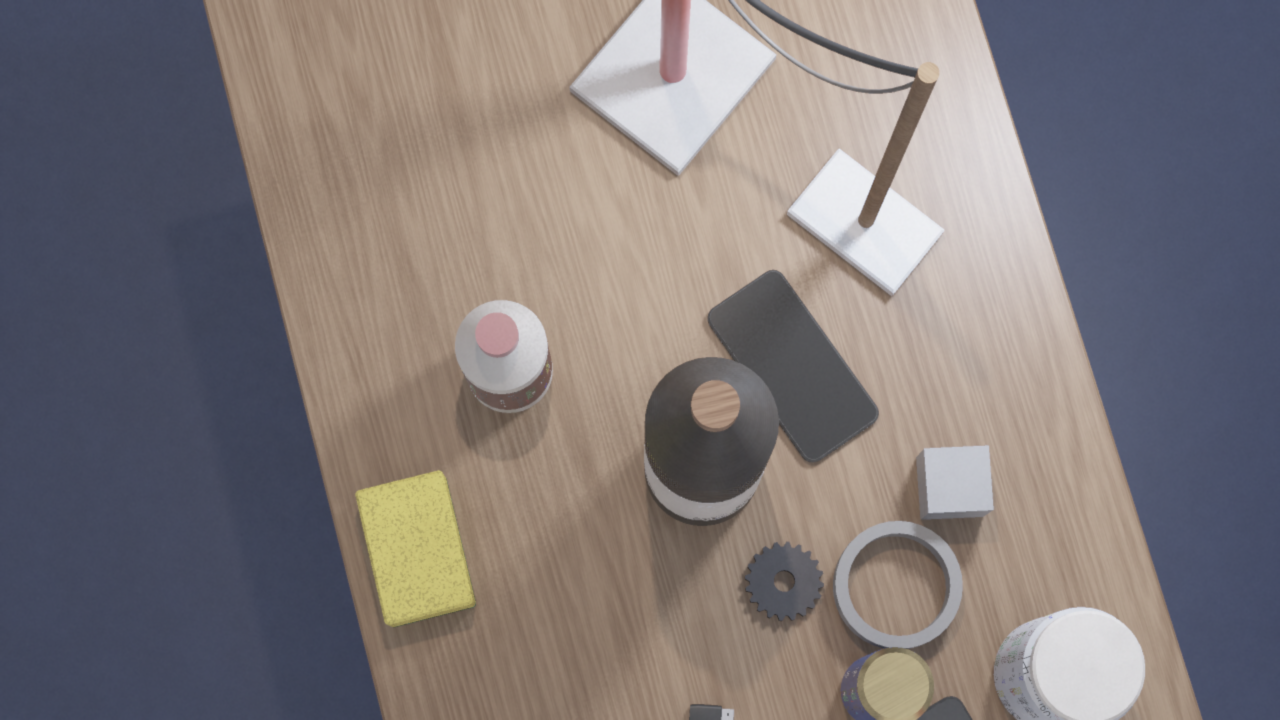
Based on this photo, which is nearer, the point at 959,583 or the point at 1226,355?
the point at 959,583

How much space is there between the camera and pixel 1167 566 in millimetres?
2457

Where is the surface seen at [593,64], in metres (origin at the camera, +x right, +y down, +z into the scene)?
(-0.036, -0.230, 1.690)

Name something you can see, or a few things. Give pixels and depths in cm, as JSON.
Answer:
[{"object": "phone", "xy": [794, 365], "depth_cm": 165.4}, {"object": "can", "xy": [888, 686], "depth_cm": 148.7}]

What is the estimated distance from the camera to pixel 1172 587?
245.3 centimetres

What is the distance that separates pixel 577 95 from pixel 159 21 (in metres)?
1.040

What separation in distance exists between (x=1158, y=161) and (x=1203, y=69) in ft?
0.414

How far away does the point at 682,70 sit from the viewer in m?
1.663

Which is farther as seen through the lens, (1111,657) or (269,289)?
(269,289)

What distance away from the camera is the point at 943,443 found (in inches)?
65.04

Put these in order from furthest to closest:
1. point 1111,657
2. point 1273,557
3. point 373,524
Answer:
point 1273,557 > point 373,524 > point 1111,657

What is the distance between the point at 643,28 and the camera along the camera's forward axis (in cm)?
169.5

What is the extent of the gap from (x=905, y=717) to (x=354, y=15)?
69.6 cm

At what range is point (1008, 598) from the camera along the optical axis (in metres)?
1.631

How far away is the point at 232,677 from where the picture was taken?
95.92 inches

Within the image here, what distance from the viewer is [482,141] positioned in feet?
5.559

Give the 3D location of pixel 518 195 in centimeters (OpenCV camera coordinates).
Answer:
(-9.4, -12.8, 168.7)

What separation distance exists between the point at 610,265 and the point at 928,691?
1.371 feet
